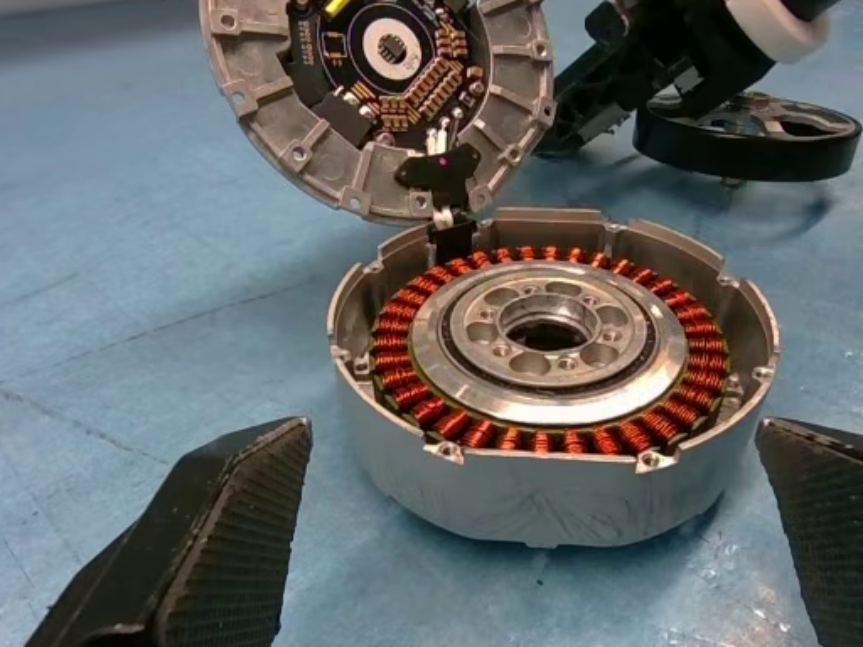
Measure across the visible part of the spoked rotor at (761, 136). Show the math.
Real span ~ 8.2 cm
Endpoints: (634, 136), (860, 136)
Span in the image = 860 - 634 = 226 px
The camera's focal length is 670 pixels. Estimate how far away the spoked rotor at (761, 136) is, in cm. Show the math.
Distance = focal length * real span / span in the image = 670 * 8.2 / 226 = 24.3 cm
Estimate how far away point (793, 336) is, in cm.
19.0
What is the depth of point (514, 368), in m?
0.137
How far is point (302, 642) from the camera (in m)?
0.118
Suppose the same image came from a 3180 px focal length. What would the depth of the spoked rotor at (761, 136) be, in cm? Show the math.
Distance = focal length * real span / span in the image = 3180 * 8.2 / 226 = 115.4 cm
